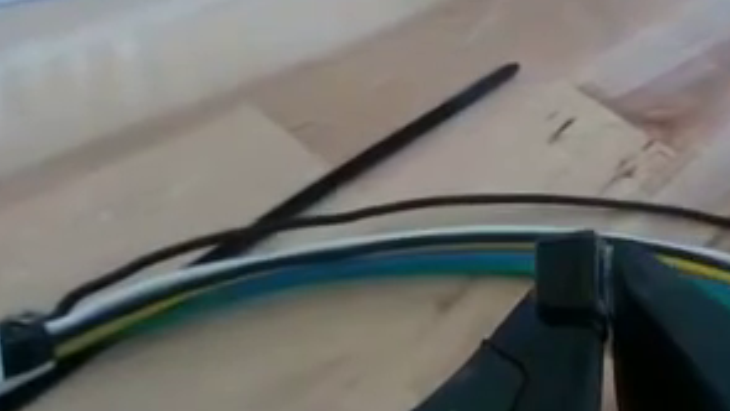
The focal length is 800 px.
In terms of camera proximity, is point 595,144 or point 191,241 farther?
point 595,144

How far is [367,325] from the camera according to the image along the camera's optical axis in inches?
7.25

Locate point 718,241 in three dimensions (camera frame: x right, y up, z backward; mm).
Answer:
(95, -10, -204)

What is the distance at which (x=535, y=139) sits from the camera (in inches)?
8.98

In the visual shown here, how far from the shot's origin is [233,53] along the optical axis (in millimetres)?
244

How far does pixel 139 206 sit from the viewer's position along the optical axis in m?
0.20

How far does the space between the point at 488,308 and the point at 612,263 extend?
0.302ft

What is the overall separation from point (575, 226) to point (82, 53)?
14.3 cm

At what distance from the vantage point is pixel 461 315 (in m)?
0.19

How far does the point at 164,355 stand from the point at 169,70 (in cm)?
9.2

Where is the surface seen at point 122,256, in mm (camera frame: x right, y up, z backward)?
(-51, -11, -188)

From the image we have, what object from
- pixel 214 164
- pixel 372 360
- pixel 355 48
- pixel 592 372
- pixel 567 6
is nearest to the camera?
pixel 592 372

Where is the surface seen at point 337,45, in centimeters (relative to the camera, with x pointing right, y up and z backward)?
(-0.8, 5.0, -25.2)

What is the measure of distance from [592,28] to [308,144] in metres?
0.12

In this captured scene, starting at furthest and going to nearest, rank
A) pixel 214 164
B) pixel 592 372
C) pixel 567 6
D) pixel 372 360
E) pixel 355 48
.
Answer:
1. pixel 567 6
2. pixel 355 48
3. pixel 214 164
4. pixel 372 360
5. pixel 592 372

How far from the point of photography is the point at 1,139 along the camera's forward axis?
0.21 m

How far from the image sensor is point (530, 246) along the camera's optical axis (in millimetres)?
193

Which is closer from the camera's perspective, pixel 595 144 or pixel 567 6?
pixel 595 144

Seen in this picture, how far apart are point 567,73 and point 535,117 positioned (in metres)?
0.03

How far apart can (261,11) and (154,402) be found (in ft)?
0.45

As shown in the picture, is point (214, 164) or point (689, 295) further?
point (214, 164)

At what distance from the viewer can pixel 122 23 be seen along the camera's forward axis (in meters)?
0.25

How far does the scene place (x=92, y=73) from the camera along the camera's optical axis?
0.756ft
